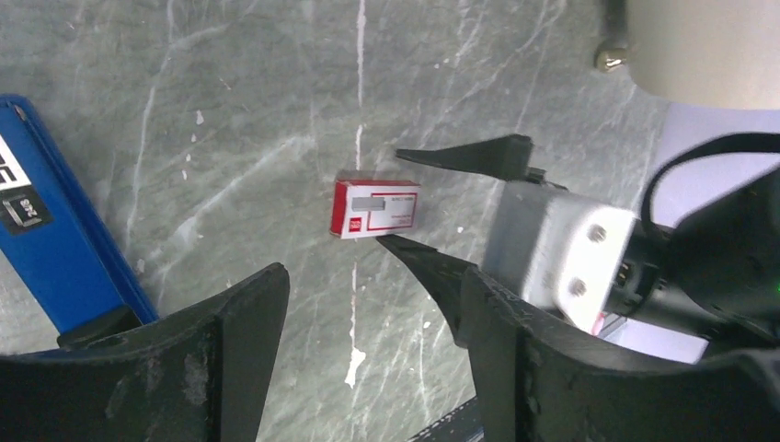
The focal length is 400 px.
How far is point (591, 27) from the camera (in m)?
0.42
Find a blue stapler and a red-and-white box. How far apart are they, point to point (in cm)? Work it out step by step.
Blue stapler: at (58, 246), depth ≈ 14.5 cm
Red-and-white box: at (374, 203), depth ≈ 27.8 cm
Difference across the image ≈ 11.4 cm
Depth difference = 27.8 - 14.5 = 13.3 cm
Straight-line distance = √(difference across the image² + depth difference²) = √(11.4² + 13.3²) = 17.5 cm
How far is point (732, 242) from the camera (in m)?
0.16
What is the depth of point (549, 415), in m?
0.07
